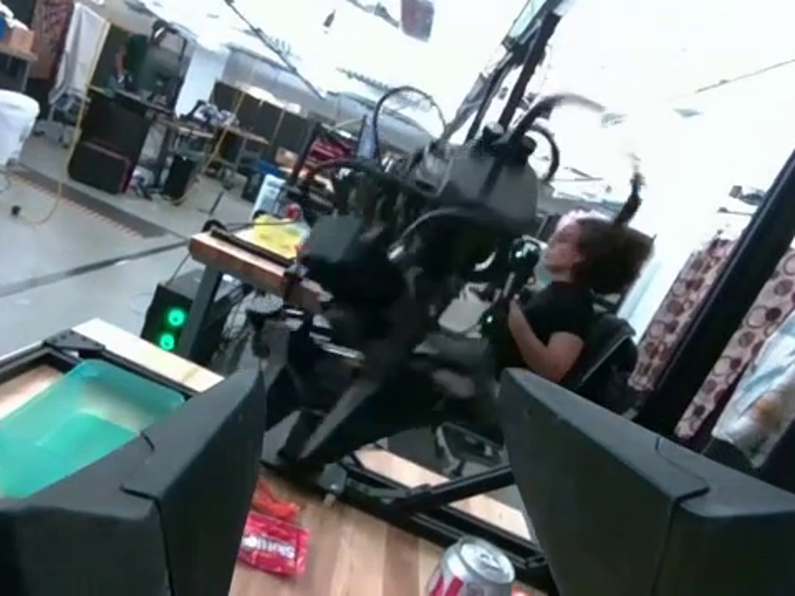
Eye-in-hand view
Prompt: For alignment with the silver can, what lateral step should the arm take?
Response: Looks like 107 mm right.

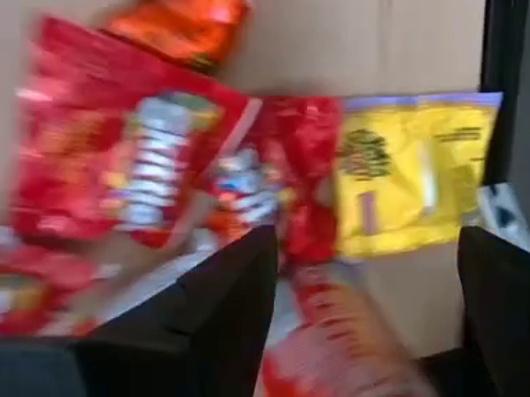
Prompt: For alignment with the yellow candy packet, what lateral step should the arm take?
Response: Looks like 28 mm right.

